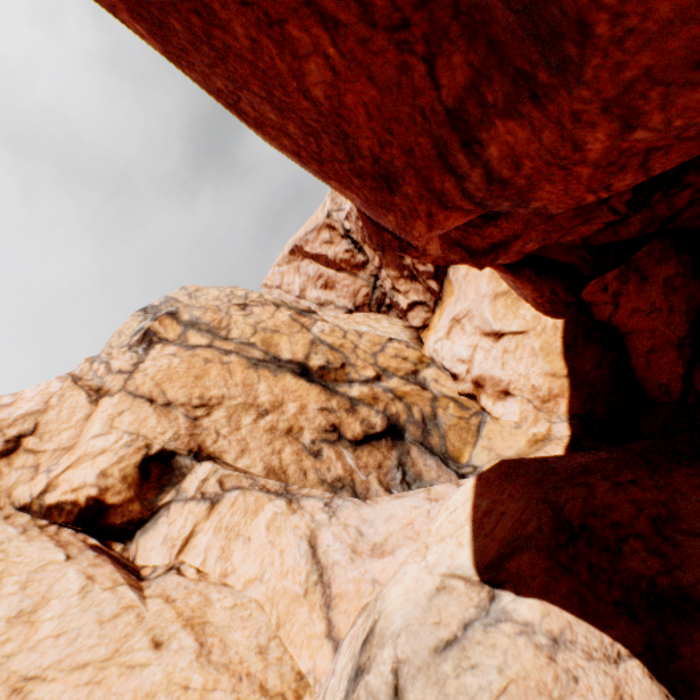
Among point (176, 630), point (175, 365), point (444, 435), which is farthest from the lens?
point (444, 435)

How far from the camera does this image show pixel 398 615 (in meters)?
4.39

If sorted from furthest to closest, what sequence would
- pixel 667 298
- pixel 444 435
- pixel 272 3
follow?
pixel 444 435, pixel 667 298, pixel 272 3

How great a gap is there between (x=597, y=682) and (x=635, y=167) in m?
4.25

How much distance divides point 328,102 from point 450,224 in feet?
4.73

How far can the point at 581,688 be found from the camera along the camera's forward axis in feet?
12.1

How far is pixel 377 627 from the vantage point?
445cm

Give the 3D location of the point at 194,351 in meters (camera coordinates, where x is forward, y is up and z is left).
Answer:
(19.95, -0.15, 7.48)

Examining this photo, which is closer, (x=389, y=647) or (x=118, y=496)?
(x=389, y=647)

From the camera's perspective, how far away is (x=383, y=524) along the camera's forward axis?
441 inches

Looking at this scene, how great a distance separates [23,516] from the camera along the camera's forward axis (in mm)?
13155

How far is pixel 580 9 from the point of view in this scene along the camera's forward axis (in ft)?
4.94

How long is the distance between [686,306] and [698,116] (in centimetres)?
1708

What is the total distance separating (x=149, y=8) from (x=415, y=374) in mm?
20764

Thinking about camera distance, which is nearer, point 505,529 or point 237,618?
point 505,529

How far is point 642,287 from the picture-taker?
54.9 ft

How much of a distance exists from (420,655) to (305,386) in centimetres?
1627

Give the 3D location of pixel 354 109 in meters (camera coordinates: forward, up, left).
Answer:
(2.73, 1.48, -0.02)

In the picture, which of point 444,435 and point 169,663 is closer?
point 169,663

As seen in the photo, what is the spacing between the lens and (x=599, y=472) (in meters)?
4.91

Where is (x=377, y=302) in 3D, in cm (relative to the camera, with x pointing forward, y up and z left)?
(3774, 401, -230)

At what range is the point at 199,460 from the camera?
15639mm

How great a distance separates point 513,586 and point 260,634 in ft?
25.2
